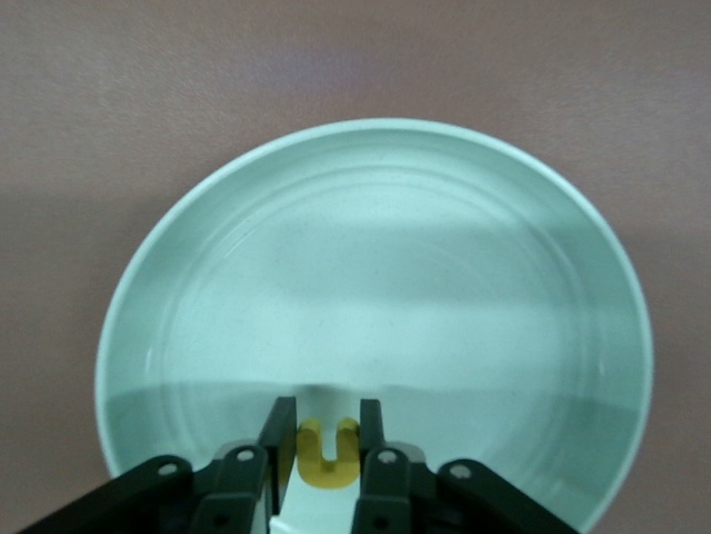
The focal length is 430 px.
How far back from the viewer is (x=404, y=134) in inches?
5.46

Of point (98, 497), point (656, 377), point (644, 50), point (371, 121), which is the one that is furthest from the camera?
point (656, 377)

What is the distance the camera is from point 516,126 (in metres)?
0.161

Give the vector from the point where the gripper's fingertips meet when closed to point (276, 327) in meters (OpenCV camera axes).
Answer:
(-0.021, -0.037, 0.001)

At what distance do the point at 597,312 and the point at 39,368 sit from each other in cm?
21.8

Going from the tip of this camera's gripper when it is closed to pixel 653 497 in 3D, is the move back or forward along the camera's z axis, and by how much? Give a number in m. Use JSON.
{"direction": "forward", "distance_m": 0.036}

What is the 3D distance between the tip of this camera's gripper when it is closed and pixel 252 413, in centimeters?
3.2

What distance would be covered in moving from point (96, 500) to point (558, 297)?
15.7 centimetres

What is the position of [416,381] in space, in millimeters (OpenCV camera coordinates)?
(23, 45, 172)

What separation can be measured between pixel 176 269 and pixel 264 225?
0.034 meters

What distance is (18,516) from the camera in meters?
0.182

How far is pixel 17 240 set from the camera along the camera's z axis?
159 mm

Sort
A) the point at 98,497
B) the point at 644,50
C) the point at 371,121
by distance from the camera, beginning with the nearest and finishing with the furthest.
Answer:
the point at 98,497 → the point at 371,121 → the point at 644,50

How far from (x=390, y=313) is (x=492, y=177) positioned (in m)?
0.062

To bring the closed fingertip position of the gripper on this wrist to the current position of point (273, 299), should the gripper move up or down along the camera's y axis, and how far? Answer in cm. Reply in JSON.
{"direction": "up", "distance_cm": 4.8}

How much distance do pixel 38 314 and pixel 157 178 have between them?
72 mm

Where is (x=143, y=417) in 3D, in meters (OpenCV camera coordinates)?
(-0.079, 0.055, 0.157)

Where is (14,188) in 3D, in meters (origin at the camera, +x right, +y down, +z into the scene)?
(-0.125, -0.029, 0.155)

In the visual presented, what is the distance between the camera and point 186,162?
15.7cm

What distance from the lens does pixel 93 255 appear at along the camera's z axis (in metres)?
0.162

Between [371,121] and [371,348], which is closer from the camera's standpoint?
[371,121]

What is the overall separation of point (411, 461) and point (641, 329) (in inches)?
3.82

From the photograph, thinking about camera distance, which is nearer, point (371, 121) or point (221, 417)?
point (371, 121)

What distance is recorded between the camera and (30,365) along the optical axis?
0.554ft

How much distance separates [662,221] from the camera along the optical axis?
172 millimetres

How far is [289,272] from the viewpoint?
161 millimetres
